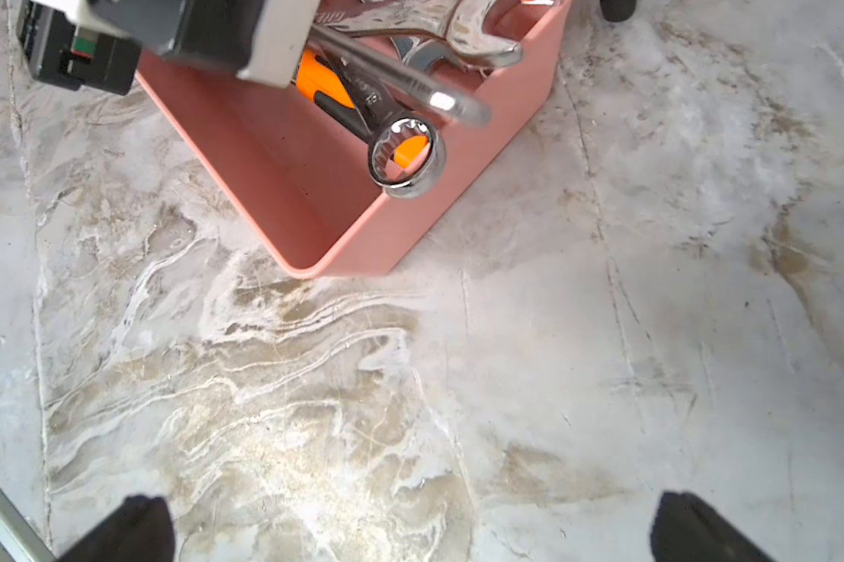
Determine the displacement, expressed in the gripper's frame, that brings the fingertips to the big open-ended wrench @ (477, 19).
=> 22 millimetres right / 67 millimetres up / 148 millimetres forward
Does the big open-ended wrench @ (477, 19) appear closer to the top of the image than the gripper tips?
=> yes
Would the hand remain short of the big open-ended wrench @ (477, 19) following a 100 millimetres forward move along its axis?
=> yes
